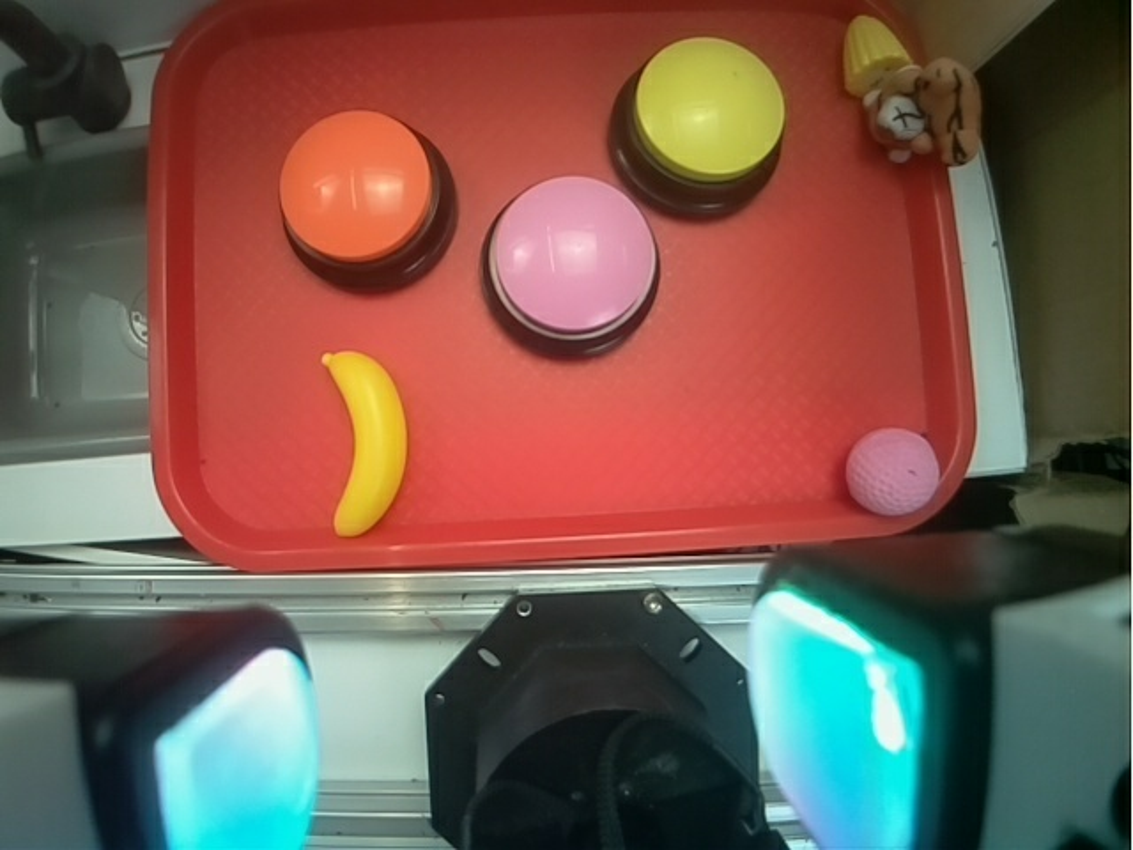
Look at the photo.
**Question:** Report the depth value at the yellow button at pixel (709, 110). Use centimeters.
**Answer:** 26.4

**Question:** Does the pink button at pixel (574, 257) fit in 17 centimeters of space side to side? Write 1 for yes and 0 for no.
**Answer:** 1

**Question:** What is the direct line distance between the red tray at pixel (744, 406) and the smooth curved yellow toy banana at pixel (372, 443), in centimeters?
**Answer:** 18.3

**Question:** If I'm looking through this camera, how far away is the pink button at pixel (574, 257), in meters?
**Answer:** 0.263

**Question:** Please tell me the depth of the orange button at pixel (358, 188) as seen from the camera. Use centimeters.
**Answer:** 26.0

